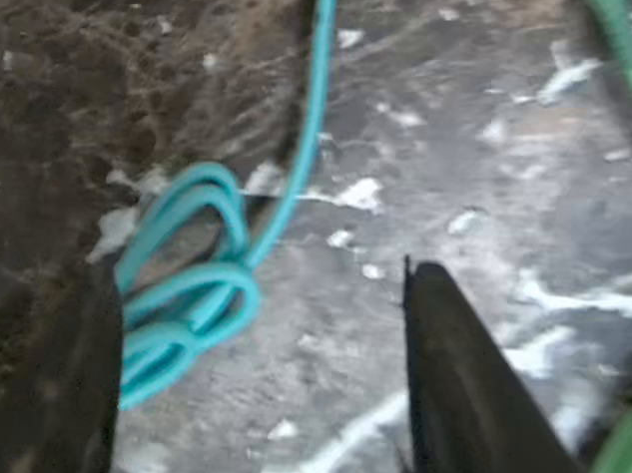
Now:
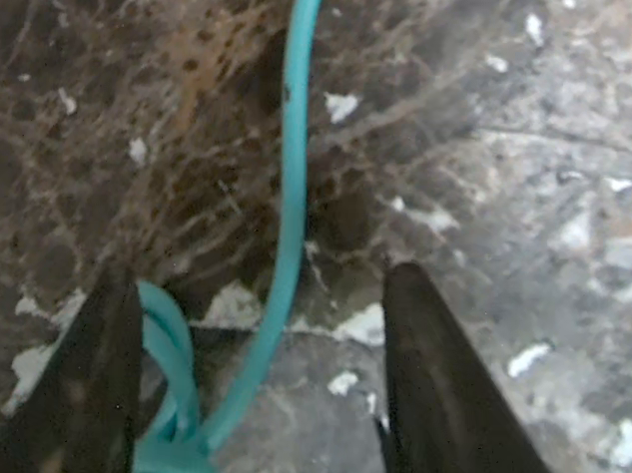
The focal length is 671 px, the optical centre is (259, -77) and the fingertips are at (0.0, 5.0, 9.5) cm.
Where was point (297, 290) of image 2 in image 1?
[311, 167]
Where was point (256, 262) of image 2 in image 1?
[284, 147]
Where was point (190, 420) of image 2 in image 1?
[239, 249]
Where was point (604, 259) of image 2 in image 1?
[511, 150]
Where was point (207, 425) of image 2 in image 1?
[248, 254]
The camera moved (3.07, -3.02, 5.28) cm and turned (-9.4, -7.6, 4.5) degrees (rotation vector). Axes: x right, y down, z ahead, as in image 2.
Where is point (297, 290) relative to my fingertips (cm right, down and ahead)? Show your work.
In image 1: (311, 167)
Lens distortion: small
With the camera's turn undone = (311, 167) rotated by (9.4, 7.6, -4.5) degrees = (412, 44)
Parallax in y = 44 - 290 = -246 px
Pixels from centre = 44 - (-77) = 121 px
Depth = (focal length * move down - pixels from centre * move ahead) / parallax = (671 * (-3.02) - 121 * 5.28) / (-246) = (-2026.42 - 638.88) / (-246) = -2665.3 / (-246) = 10.8 cm
Right of the camera ≈ 0.6 cm
Down from the camera ≈ 5.5 cm
Offset = (right, down, depth) - fingertips = (0.6, 5.5, 10.8) - (0.0, 5.0, 9.5) = (0.6, 0.5, 1.3) cm
Between the fingers? maybe
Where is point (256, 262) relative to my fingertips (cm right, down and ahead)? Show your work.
In image 1: (284, 147)
Lens distortion: small
With the camera's turn undone = (284, 147) rotated by (9.4, 7.6, -4.5) degrees = (384, 26)
Parallax in y = 26 - 262 = -236 px
Pixels from centre = 26 - (-77) = 103 px
Depth = (focal length * move down - pixels from centre * move ahead) / parallax = (671 * (-3.02) - 103 * 5.28) / (-236) = (-2026.42 - 543.84) / (-236) = -2570.26 / (-236) = 10.9 cm
Right of the camera ≈ -0.1 cm
Down from the camera ≈ 5.2 cm
Offset = (right, down, depth) - fingertips = (-0.1, 5.2, 10.9) - (0.0, 5.0, 9.5) = (-0.1, 0.2, 1.4) cm
Between the fingers? maybe
